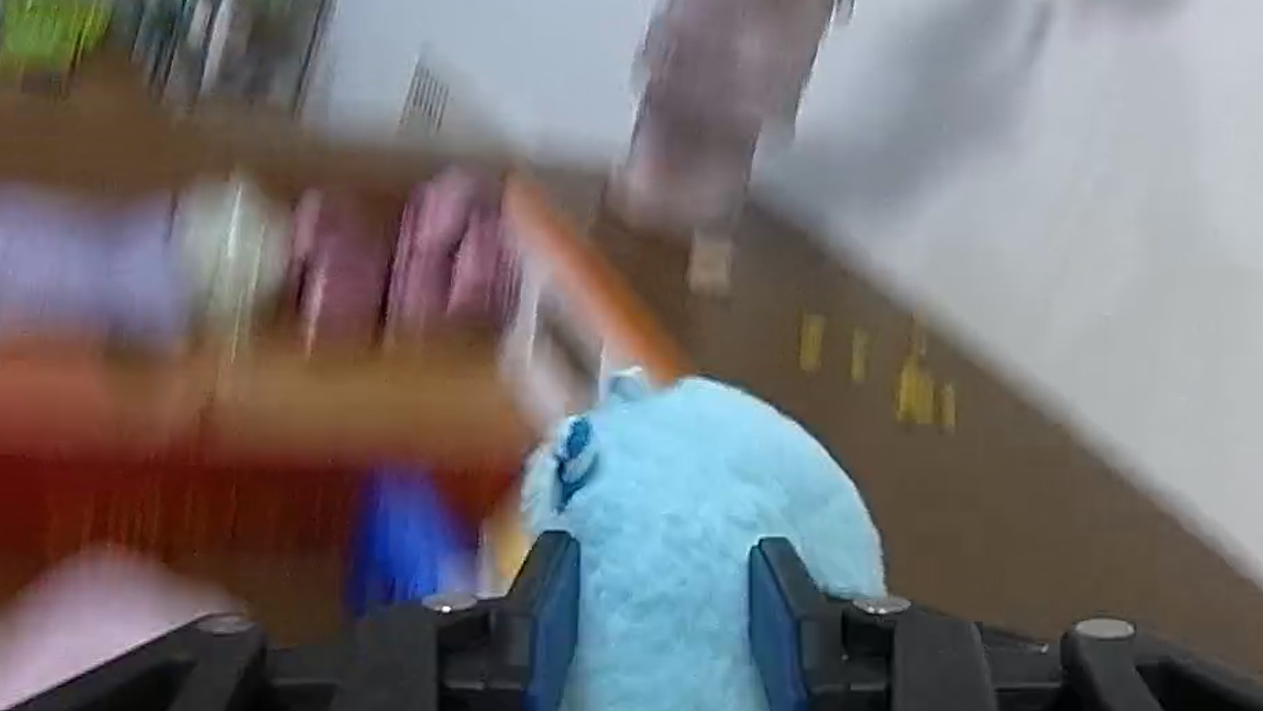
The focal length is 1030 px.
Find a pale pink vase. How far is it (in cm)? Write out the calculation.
Position in the image: (731, 44)
Endpoints: (638, 62), (793, 117)
Apparent span = sqrt((793 - 638)^2 + (117 - 62)^2) = 164 px
Real span: about 12.8 cm
Distance = focal length * real span / apparent span = 1030 * 12.8 / 164 = 80.4 cm
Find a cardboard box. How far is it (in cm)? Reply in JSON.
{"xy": [250, 447], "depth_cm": 28.7}
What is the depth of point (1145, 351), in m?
0.724
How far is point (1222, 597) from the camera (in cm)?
57.8
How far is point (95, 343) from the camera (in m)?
0.381
